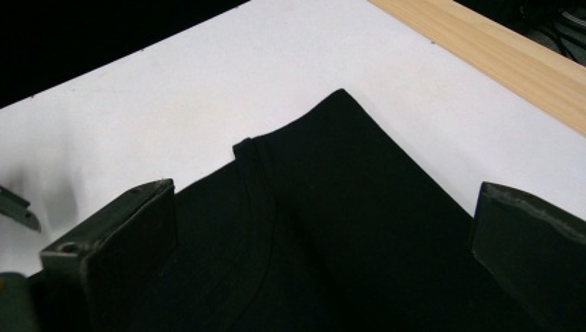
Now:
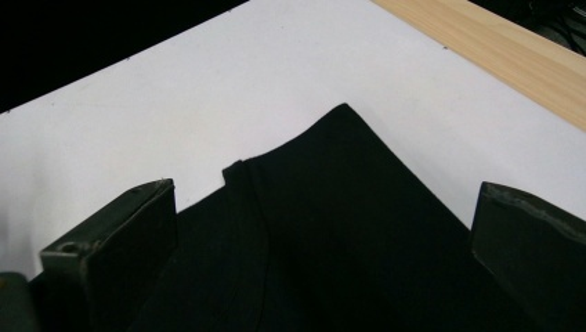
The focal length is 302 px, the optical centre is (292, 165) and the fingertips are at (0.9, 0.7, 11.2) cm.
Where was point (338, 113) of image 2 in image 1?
[336, 98]
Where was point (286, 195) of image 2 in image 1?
[290, 167]
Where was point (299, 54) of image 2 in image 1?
[300, 47]
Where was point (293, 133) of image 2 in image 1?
[296, 115]
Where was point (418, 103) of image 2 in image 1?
[407, 90]
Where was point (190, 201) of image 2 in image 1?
[203, 173]
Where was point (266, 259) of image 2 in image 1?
[272, 219]
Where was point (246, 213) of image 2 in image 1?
[255, 182]
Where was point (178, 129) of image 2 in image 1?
[191, 111]
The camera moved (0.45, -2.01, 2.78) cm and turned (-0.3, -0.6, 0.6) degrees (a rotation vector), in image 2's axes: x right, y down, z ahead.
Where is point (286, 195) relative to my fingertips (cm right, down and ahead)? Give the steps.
In image 1: (290, 167)
Lens distortion: small
With the camera's turn undone = (290, 167) rotated by (0.3, 0.6, -0.6) degrees = (293, 165)
Shift in y = 165 − 195 = -30 px
Pixels from centre = 165 − 165 = 0 px
Depth = (focal length × move down − pixels from centre × move ahead) ÷ shift = (302 × (-2.01) − 0 × 2.78) ÷ (-30) = (-607.02 − 0) ÷ (-30) = -607.02 ÷ (-30) = 20.2 cm
Right of the camera = (x − centre x) × depth ÷ focal length = (286 − 292) × 20.2 ÷ 302 = -0.4 cm
Down from the camera = (y − centre y) × depth ÷ focal length = (195 − 165) × 20.2 ÷ 302 = 2.0 cm
Offset = (right, down, depth) − fingertips = (-0.4, 2.0, 20.2) − (0.9, 0.7, 11.2) = (-1.3, 1.3, 9.0) cm
Between the fingers? no
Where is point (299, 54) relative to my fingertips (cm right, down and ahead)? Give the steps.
In image 1: (300, 47)
Lens distortion: small
With the camera's turn undone = (300, 47) rotated by (0.3, 0.6, -0.6) degrees = (302, 45)
Shift in y = 45 − 54 = -9 px, too small to triangulate
Depth by eye ≈ 28.6 cm
Right of the camera = (x − centre x) × depth ÷ focal length = (299 − 292) × 28.6 ÷ 302 = 0.7 cm
Down from the camera = (y − centre y) × depth ÷ focal length = (54 − 165) × 28.6 ÷ 302 = -10.5 cm
Offset = (right, down, depth) − fingertips = (0.7, -10.5, 28.6) − (0.9, 0.7, 11.2) = (-0.2, -11.2, 17.4) cm
Between the fingers? no
